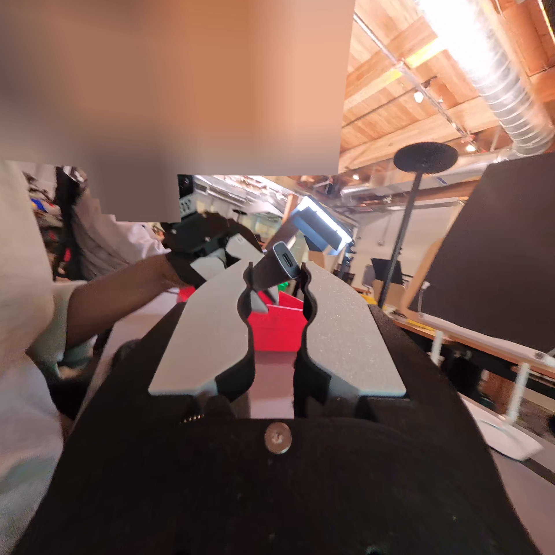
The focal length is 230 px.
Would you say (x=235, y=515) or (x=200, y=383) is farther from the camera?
(x=200, y=383)

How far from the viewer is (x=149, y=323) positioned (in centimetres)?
45.7

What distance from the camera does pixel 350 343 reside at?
77 mm

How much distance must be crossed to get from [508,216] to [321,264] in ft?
8.692

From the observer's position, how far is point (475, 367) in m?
1.659

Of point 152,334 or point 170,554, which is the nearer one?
point 170,554

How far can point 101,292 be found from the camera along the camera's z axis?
29.5 cm

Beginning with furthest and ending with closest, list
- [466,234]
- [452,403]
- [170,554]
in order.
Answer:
[466,234]
[452,403]
[170,554]

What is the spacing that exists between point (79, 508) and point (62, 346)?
32.8 centimetres

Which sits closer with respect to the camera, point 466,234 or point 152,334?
point 152,334

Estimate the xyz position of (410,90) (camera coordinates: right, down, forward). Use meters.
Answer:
(1.660, -2.332, 2.897)

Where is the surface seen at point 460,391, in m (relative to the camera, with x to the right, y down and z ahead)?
(1.394, 0.869, 1.770)

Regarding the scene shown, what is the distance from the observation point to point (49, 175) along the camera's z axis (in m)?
2.787

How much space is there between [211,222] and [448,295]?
0.529 m

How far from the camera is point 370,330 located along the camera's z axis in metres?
0.082

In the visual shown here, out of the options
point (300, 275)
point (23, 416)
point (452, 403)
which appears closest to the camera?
point (452, 403)

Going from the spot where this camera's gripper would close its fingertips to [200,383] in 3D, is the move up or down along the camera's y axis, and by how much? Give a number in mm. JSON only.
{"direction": "down", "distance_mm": 38}

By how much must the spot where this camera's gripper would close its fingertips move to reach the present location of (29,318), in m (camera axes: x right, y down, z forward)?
(-0.201, 0.042, 0.044)

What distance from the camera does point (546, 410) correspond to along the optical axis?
295.4cm

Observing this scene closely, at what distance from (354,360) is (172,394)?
52 millimetres

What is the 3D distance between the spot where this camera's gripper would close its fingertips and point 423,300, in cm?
54.3

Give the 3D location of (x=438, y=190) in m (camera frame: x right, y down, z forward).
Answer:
(3.212, -1.749, 4.658)

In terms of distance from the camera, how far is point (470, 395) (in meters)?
1.688

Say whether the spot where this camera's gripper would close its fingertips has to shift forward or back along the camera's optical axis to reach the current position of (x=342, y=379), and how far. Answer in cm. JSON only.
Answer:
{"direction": "back", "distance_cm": 7.9}

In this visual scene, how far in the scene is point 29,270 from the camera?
0.626 ft

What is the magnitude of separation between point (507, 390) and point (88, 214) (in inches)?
124.17

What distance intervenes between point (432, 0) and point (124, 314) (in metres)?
2.282
